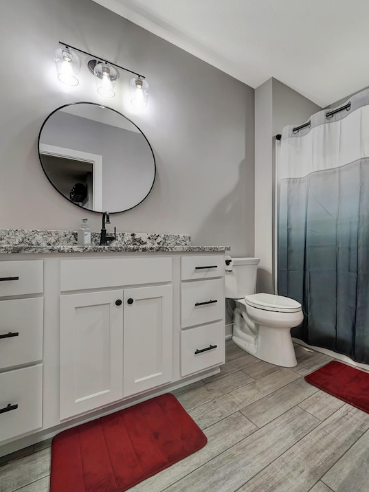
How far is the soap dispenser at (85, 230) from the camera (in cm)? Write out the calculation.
Opposite edges: (84, 218), (84, 246)
Physical size ≈ 15.5 cm
Apparent size = 246 − 218 = 28 px
Focal length ≈ 240 px
Distance from the camera = focal length × physical size / apparent size = 240 × 15.5 / 28 = 132.9 cm
